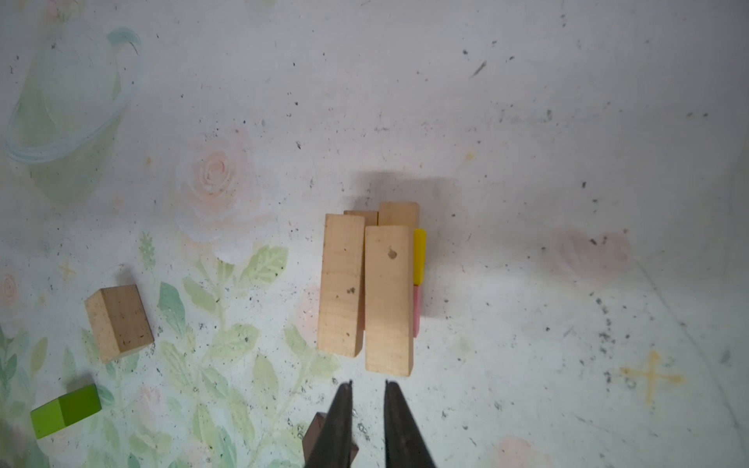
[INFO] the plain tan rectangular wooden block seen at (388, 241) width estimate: 2.6 cm
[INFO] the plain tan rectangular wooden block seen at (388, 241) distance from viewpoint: 14.0 cm
